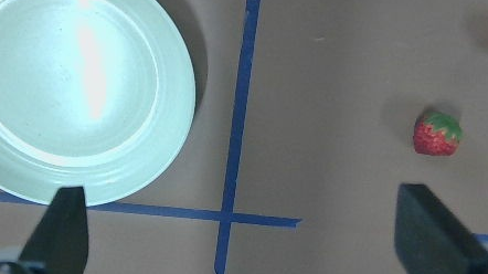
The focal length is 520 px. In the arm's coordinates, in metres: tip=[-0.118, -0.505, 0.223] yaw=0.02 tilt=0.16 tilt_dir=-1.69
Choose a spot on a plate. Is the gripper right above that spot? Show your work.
Plate: at (55, 69)
Going straight down, the gripper lands at: (232, 15)
Error right in the picture: about -0.131 m
Error up in the picture: about -0.038 m
Picture right, in the arm's axes = (cos(yaw), sin(yaw)) = (cos(0.02), sin(0.02)) = (1.000, 0.020)
Picture up, in the arm's axes = (-sin(yaw), cos(yaw)) = (-0.020, 1.000)
Move = error right * picture right + error up * picture up = -0.131 * (1.000, 0.020) + (-0.038) * (-0.020, 1.000) = (-0.130, -0.041) m
Goal = tip + move = (-0.118, -0.505) + (-0.130, -0.041) = (-0.248, -0.546) m
Length of the move = sqrt((-0.130)^2 + (-0.041)^2) = 0.136 m
Lined up (within 0.02 m)? 0.136 >= 0.02, so no
